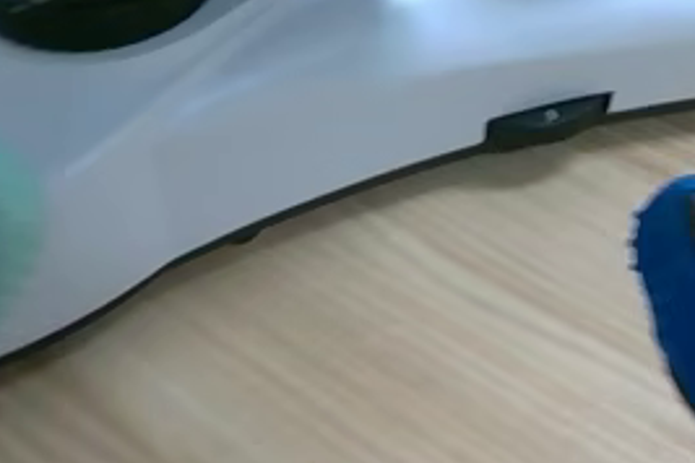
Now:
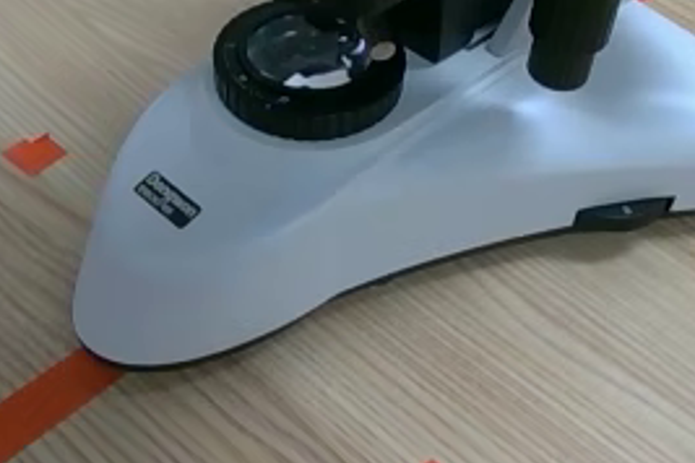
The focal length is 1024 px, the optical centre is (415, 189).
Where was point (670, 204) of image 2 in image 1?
[607, 102]
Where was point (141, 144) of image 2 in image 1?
out of view
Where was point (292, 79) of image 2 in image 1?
out of view
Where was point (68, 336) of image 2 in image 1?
out of view
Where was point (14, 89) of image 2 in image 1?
out of view
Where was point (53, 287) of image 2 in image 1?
out of view
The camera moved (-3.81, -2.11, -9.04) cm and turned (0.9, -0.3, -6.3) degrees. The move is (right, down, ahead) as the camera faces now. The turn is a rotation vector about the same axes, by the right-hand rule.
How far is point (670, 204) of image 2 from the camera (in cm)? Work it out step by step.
Same point in image 1: (607, 102)
Lens distortion: small
Corrected for the turn = (607, 102) rotated by (-0.9, 0.3, 6.3) degrees = (620, 140)
Shift in y = 140 - 204 = -64 px
Pixels from centre = 140 - 189 = -49 px
Depth = (focal length * move down - pixels from centre * move ahead) / shift = (1024 * (-2.11) - (-49) * (-9.04)) / (-64) = (-2160.64 - 442.96) / (-64) = -2603.6 / (-64) = 40.7 cm
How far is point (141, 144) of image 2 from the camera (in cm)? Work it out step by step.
Same point in image 1: out of view, so can't triangulate
Depth by eye ~ 34.7 cm
